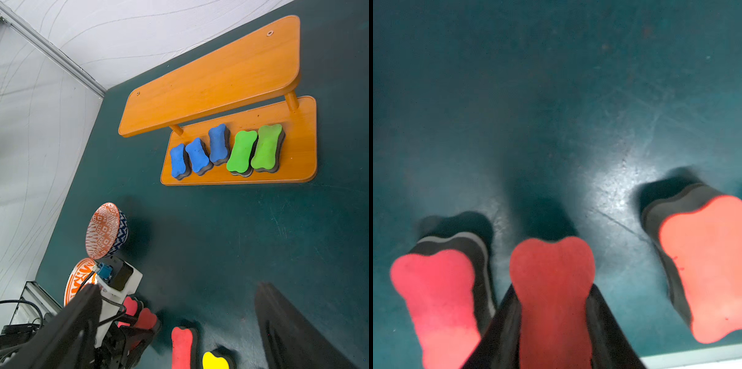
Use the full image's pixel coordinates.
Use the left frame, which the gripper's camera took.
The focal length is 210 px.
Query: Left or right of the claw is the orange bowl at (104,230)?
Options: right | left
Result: left
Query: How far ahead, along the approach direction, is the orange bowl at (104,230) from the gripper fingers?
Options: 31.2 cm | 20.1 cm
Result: 31.2 cm
